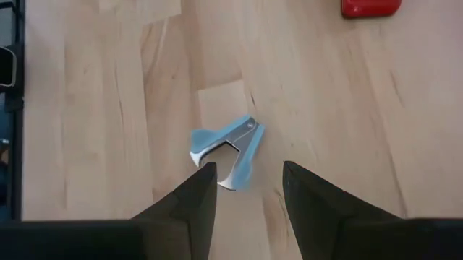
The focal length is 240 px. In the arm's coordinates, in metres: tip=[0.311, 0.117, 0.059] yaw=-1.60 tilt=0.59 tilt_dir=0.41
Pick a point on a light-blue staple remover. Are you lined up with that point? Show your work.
Light-blue staple remover: at (240, 134)
Spot straight below the gripper: (269, 171)
Gap right in the image: about -0.019 m
Gap up in the image: about 0.026 m
Image right, in the arm's axes = (cos(yaw), sin(yaw)) = (cos(-1.60), sin(-1.60)) = (-0.029, -1.000)
Image up, in the arm's axes = (-sin(yaw), cos(yaw)) = (1.000, -0.029)
Move = gap right * image right + gap up * image up = -0.019 * (-0.029, -1.000) + 0.026 * (1.000, -0.029) = (0.027, 0.018) m
Target = tip + move = (0.311, 0.117) + (0.027, 0.018) = (0.338, 0.135) m
Length of the move = sqrt(0.027^2 + 0.018^2) = 0.032 m
Lined up (within 0.02 m)? 0.032 >= 0.02, so no
